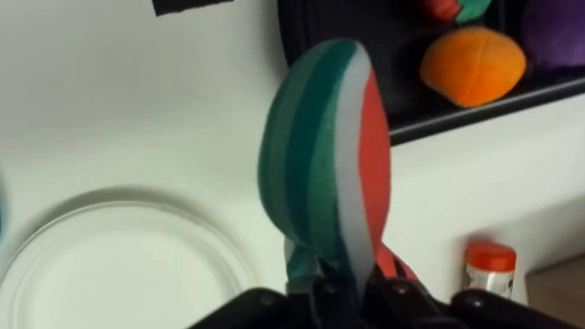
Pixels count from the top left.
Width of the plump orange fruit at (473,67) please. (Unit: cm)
around 5.6 centimeters
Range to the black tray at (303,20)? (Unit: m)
around 0.268 meters
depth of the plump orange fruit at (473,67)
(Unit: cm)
around 27.3 centimeters
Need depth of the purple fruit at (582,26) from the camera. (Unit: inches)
around 10.7 inches
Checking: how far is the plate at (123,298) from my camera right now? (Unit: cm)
around 32.1 centimeters
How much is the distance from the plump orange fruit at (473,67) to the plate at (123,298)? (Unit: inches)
around 10.8 inches
